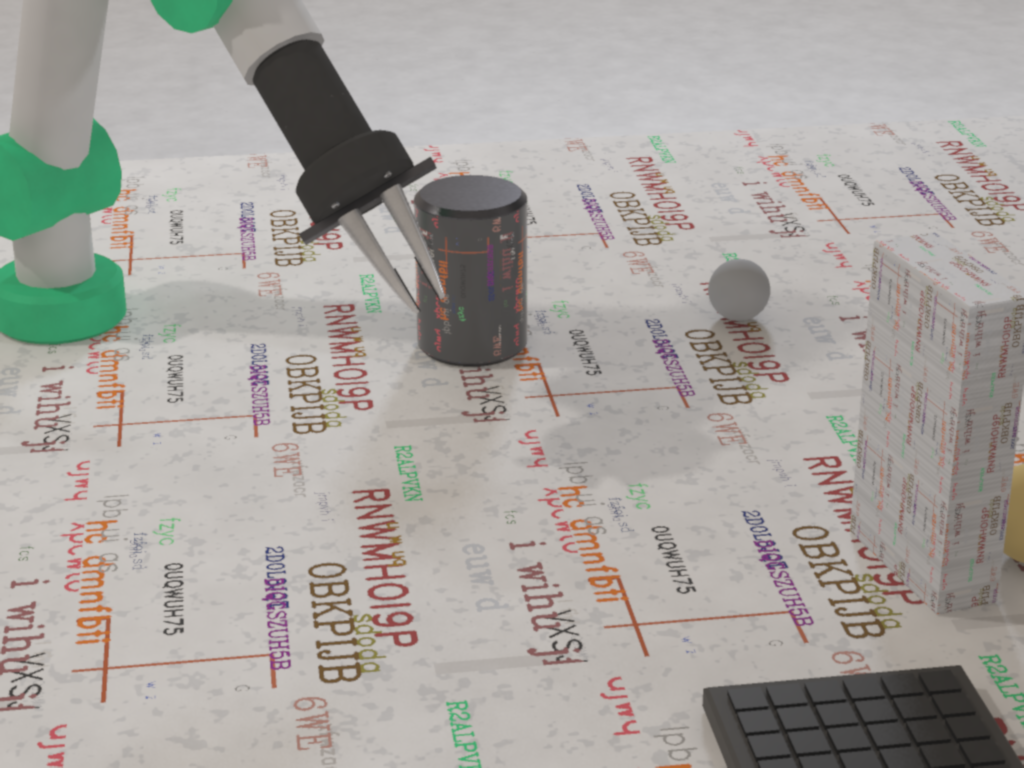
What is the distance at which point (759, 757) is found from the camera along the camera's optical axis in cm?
91.1

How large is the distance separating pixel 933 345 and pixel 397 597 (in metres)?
0.31

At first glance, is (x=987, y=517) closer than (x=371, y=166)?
Yes

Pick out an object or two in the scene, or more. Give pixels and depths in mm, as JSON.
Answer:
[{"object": "can", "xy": [473, 270], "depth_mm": 1285}]

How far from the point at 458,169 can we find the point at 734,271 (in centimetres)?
37.1

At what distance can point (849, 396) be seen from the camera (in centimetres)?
128.0

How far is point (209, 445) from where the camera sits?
122.1 centimetres

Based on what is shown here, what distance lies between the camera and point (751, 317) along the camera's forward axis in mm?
1375

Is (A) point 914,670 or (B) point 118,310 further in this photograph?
(B) point 118,310

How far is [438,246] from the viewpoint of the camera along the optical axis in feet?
4.21

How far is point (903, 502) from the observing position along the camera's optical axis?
1.06m

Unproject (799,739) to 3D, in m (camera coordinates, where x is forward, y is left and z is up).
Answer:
(0.922, -0.132, -0.164)

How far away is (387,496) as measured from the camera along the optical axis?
116.3 centimetres

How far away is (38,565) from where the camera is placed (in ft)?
3.59

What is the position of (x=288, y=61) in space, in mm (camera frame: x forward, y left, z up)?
(1140, 127, 183)

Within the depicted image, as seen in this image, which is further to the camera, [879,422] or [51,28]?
[51,28]

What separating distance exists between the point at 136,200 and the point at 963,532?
809 mm

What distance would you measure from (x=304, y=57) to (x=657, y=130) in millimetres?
2589
